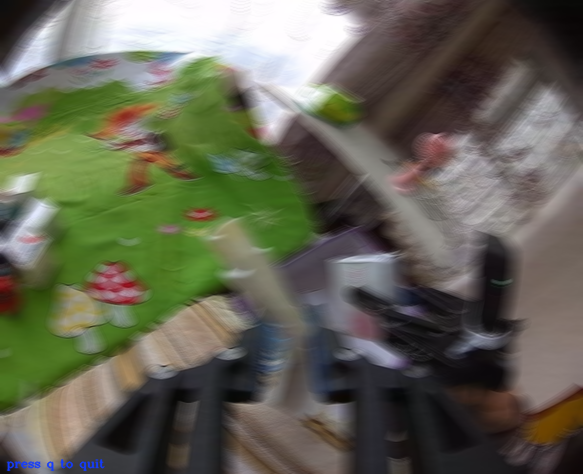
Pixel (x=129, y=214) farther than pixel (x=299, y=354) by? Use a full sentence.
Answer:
Subtracting the depth of pixel (x=299, y=354) from that of pixel (x=129, y=214) gives 126 millimeters.
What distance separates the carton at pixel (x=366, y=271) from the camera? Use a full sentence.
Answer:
The photo places the carton at pixel (x=366, y=271) at a depth of 209 millimeters.
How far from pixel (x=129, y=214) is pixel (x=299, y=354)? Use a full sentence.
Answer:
The real-world distance between pixel (x=299, y=354) and pixel (x=129, y=214) is approximately 257 millimeters.
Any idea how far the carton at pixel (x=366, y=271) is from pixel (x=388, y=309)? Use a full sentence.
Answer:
In the real scene, the carton at pixel (x=366, y=271) and pixel (x=388, y=309) are separated by 48 millimeters, point to point.
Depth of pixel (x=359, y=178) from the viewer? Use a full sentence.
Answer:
From the viewpoint of this photo, pixel (x=359, y=178) is 762 millimeters away.
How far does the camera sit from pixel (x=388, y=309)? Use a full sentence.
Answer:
Relative to the camera, pixel (x=388, y=309) sits at a depth of 173 millimeters.
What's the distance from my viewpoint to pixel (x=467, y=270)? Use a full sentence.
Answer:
Pixel (x=467, y=270) is at a depth of 1125 millimeters.
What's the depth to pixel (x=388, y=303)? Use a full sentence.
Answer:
Pixel (x=388, y=303) has a depth from the camera of 183 millimeters.
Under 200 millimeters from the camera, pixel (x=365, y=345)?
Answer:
no
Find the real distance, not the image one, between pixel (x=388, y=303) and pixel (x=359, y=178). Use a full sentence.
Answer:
Taking depth into account, pixel (x=388, y=303) and pixel (x=359, y=178) are 680 millimeters apart.
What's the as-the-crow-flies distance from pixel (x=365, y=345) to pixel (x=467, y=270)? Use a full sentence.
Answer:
The straight-line distance between pixel (x=365, y=345) and pixel (x=467, y=270) is 1274 millimeters.
